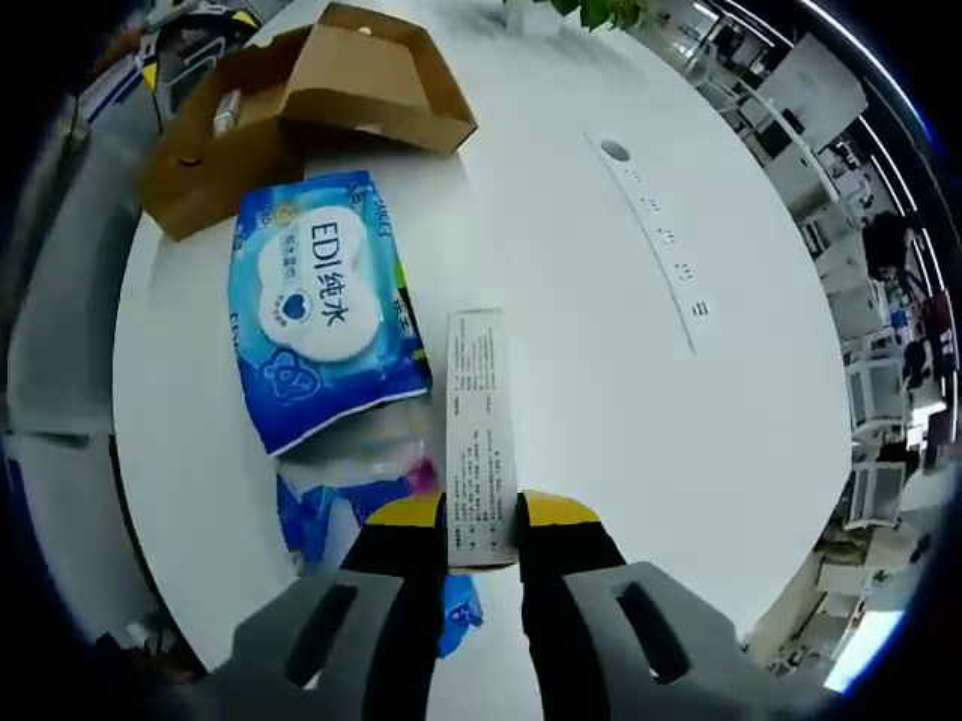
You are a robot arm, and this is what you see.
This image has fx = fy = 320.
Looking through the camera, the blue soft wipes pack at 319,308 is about 16 centimetres away.
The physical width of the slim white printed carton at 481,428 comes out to 3 centimetres.
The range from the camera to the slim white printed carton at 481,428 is 13 centimetres.
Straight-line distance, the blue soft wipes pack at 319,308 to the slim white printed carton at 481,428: 11 centimetres.
